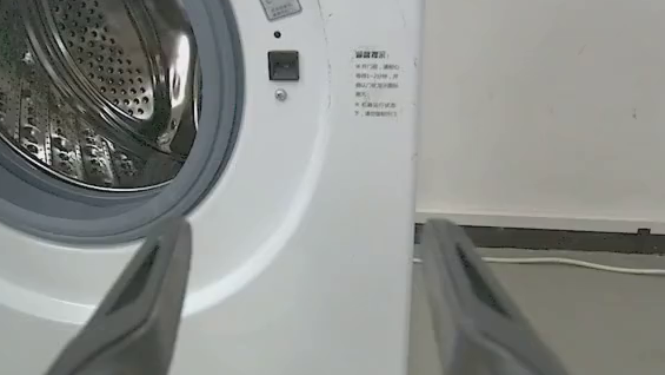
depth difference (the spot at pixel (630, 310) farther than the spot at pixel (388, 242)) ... 44.3 cm
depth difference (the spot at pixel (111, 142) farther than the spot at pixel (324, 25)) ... 47.5 cm
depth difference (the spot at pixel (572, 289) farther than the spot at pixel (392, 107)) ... 54.0 cm
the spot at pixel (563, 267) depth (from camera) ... 99.5 cm
